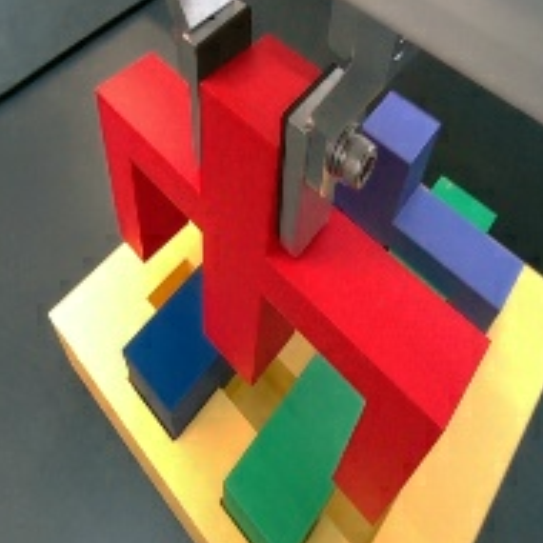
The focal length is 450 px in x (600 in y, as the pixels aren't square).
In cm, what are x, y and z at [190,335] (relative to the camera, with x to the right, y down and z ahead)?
(-4.2, 2.5, 22.6)

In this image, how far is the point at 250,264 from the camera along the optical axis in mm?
150

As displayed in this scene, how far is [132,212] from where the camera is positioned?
0.20 metres

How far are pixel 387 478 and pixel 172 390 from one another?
10.7 centimetres

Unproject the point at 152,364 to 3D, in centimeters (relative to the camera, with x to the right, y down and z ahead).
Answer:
(-5.9, 3.5, 21.7)

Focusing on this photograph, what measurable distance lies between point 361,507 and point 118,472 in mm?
167

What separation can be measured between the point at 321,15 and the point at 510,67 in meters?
0.37

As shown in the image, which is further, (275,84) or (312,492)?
(312,492)

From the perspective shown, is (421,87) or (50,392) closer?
(50,392)

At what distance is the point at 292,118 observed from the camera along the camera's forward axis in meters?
0.11

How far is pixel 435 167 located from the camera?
39.5 centimetres

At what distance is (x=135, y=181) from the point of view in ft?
0.62

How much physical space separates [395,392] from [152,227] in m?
0.13

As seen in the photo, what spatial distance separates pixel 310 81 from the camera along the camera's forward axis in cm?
13.2

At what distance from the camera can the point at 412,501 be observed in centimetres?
22.7

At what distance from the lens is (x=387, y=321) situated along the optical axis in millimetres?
135

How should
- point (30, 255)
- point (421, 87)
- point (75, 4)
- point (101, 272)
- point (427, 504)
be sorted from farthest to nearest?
point (75, 4), point (421, 87), point (30, 255), point (101, 272), point (427, 504)

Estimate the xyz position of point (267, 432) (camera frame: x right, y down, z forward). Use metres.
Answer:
(-0.002, 0.057, 0.208)

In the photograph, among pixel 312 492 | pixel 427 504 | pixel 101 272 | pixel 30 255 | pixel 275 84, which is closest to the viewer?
pixel 275 84

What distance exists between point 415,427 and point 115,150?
14.0 centimetres

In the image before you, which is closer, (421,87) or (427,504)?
(427,504)

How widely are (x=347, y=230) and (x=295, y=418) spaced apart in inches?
3.51

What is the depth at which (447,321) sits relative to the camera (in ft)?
0.45
